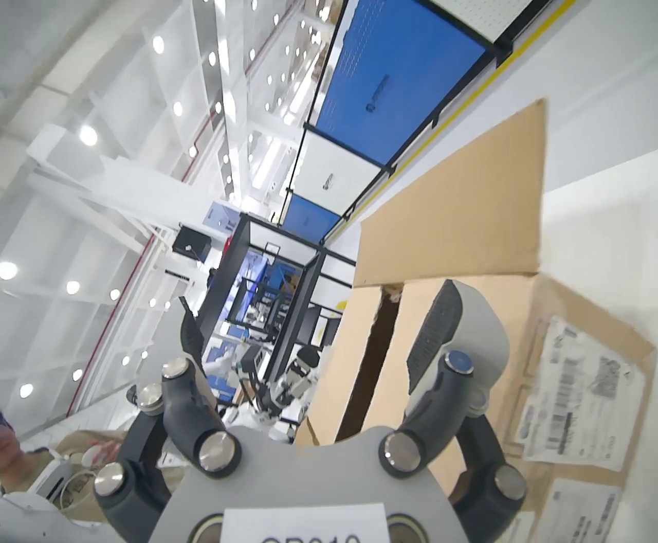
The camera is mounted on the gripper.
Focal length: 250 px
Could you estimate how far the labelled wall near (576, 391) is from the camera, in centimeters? 14.0 centimeters.
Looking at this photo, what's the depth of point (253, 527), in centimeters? 5.2 centimeters.
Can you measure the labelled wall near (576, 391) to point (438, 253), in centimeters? 12.5 centimeters.
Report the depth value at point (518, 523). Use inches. 5.1 inches.
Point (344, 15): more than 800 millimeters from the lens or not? Yes.
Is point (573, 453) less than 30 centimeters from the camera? Yes.
